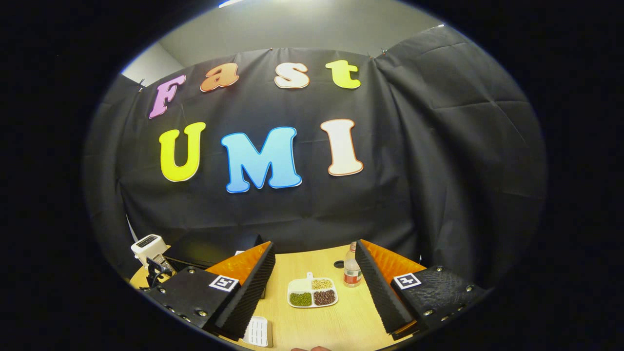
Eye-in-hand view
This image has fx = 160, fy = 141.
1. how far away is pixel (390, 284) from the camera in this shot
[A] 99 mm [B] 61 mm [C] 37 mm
[B]
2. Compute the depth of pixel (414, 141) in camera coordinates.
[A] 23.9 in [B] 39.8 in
[A]
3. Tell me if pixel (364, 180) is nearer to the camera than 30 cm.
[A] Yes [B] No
[B]
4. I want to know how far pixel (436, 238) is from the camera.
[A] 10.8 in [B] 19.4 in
[B]
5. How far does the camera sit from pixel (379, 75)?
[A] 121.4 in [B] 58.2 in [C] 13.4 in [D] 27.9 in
[D]
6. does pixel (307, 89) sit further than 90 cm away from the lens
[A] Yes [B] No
[B]
